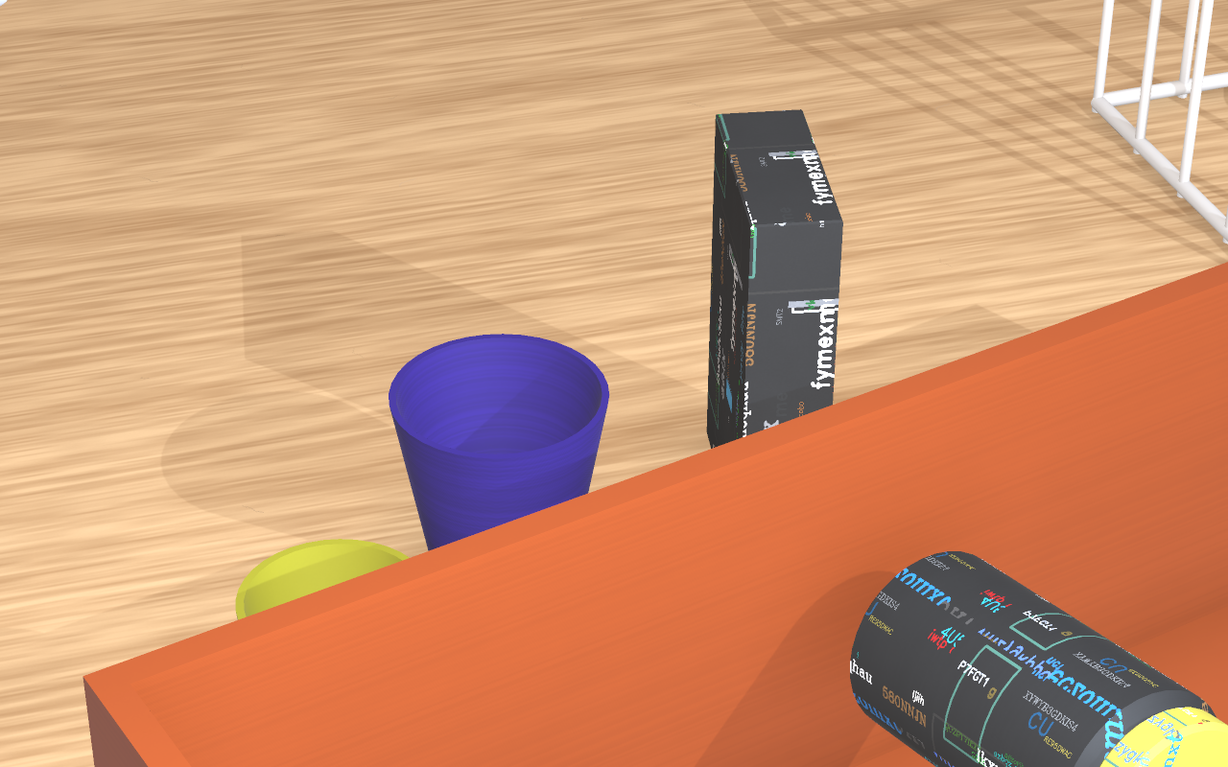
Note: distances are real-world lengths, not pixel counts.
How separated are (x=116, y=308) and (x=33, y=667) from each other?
0.268m

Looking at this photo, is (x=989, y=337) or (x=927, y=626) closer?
(x=927, y=626)

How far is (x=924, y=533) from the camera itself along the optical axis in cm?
105.8

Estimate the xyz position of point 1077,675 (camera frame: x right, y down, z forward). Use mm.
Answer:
(154, 97, 953)

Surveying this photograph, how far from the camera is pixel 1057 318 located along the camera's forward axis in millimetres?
1373

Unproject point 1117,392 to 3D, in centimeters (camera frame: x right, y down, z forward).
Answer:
(18.9, 0.3, 107.8)

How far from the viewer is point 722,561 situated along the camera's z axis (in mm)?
1005

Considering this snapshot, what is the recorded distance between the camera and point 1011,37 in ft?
5.293

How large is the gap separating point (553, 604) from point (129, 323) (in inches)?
18.10

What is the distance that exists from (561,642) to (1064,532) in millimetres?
228

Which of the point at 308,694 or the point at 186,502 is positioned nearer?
the point at 308,694

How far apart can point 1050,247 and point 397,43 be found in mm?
400

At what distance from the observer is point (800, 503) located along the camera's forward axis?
39.87 inches

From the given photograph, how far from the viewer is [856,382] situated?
1328 millimetres

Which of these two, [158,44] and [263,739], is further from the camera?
[158,44]

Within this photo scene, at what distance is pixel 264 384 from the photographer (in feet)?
4.342

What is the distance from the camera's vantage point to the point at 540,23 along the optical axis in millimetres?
1625
